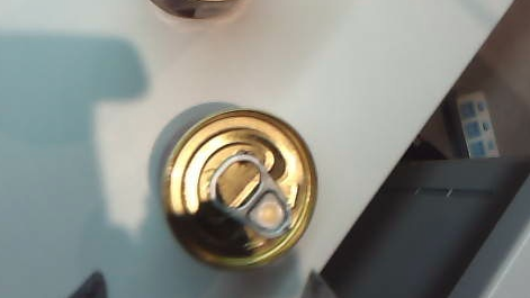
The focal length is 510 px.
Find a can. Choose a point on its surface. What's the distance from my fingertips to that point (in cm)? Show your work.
Where the fingertips would meet: at (204, 292), depth ≈ 9.5 cm
Can: at (239, 173), depth ≈ 17.6 cm
Ahead = object depth - fingertip depth = 17.6 - 9.5 = 8.1 cm
Right of the fingertips ≈ 0.4 cm
Down from the fingertips ≈ -0.8 cm
Distance = √(ahead² + right² + down²) = √(8.1² + 0.4² + (-0.8)²) = 8.1 cm
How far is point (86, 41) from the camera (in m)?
0.199
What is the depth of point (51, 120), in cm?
19.3
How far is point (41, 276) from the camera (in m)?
0.188
